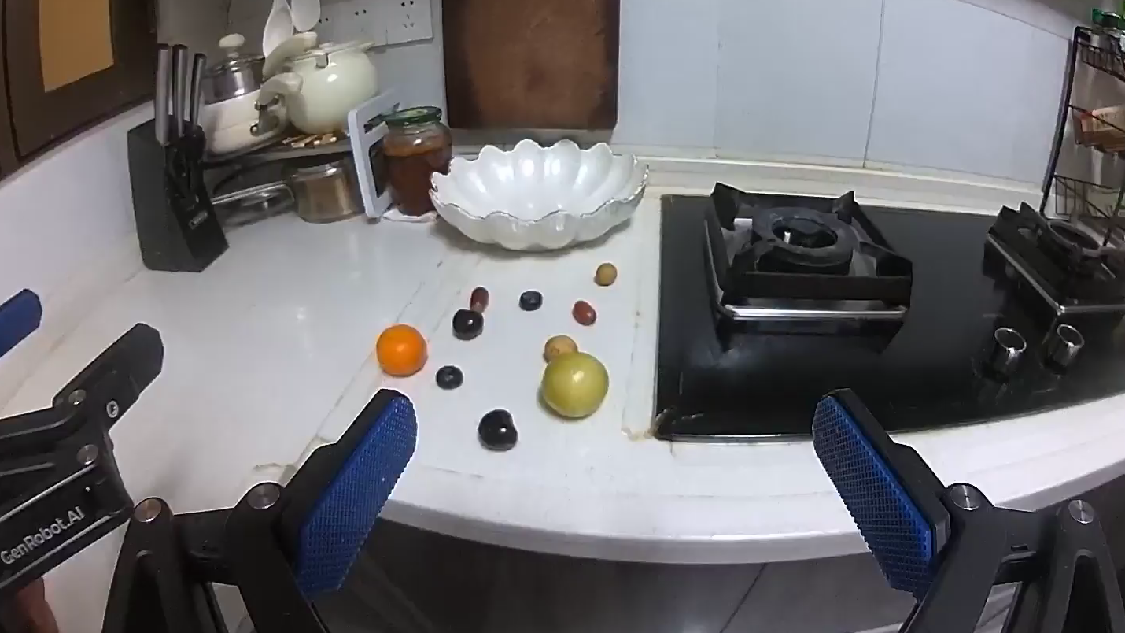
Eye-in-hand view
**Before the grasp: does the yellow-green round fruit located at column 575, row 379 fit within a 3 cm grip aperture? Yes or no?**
No.

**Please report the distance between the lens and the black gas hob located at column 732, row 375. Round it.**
38 cm.

